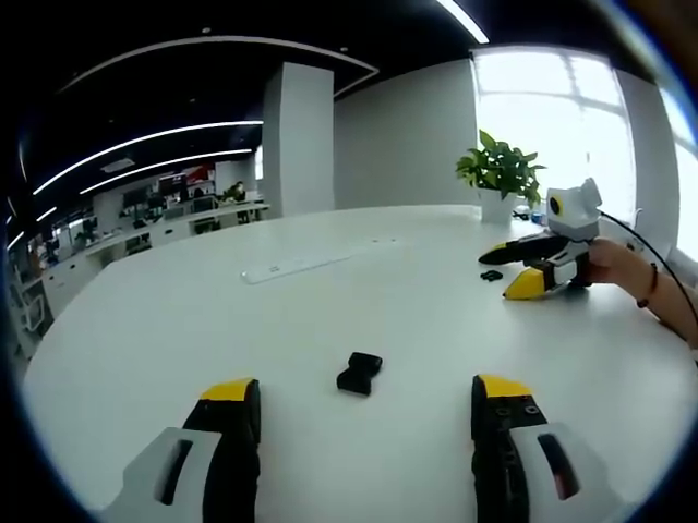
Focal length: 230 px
What depth would a depth sensor at the camera report for the black buckle socket located at 359,374?
A. 0.234m B. 0.064m C. 0.122m D. 0.449m
C

Estimate the true distance between the white table located at 164,327 and the black buckle socket located at 359,374.
A. 0.196m B. 0.298m
A

What's the spatial distance between point 407,99 and the potted plant located at 501,169?
A. 0.643m B. 1.234m C. 2.368m
C

